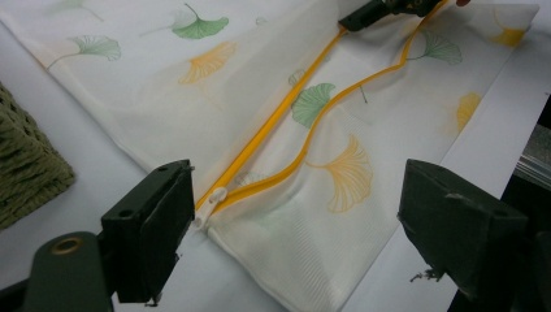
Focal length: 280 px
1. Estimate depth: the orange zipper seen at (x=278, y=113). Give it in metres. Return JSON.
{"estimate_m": 0.215}
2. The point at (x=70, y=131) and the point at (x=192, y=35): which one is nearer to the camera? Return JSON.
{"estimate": "point at (x=70, y=131)"}
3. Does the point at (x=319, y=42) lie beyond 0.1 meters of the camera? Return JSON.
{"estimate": true}
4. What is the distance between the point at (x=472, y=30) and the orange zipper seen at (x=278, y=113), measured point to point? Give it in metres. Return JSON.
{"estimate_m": 0.250}
